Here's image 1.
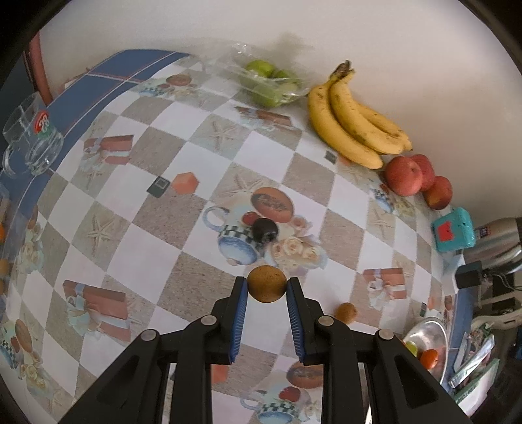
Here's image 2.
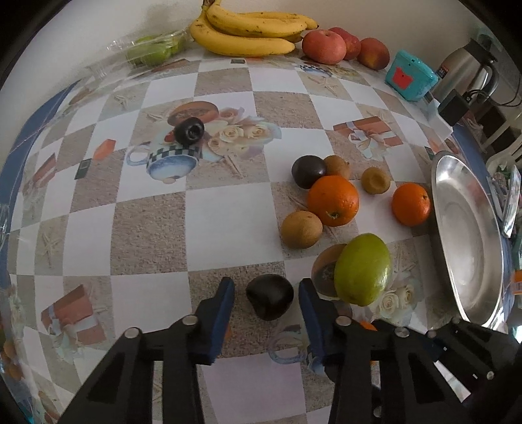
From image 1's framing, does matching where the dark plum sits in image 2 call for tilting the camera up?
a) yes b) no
a
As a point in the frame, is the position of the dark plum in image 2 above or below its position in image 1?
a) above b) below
b
